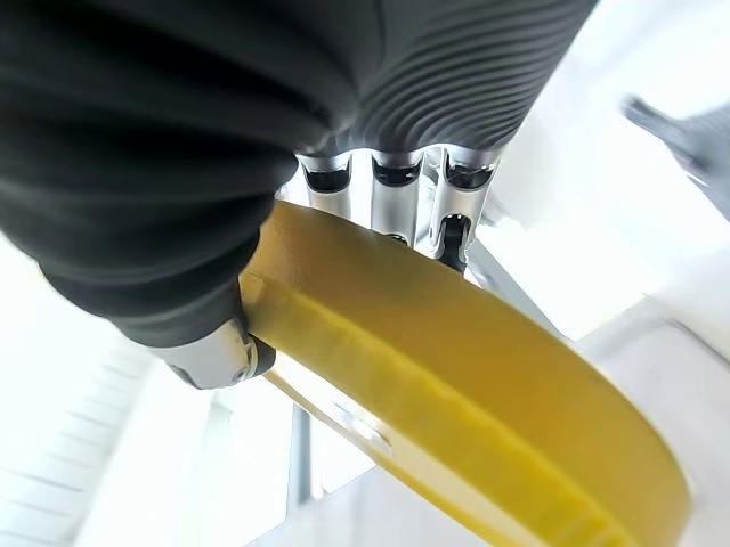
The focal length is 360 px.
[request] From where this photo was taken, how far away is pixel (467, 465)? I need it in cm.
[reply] 8.2
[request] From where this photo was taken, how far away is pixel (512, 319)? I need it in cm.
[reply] 9.2
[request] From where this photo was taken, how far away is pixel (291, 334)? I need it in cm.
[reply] 9.2
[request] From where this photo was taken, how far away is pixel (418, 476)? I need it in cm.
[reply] 25.0
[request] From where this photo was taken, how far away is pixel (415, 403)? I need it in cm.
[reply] 8.3
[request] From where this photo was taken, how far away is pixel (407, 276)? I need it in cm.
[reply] 9.2
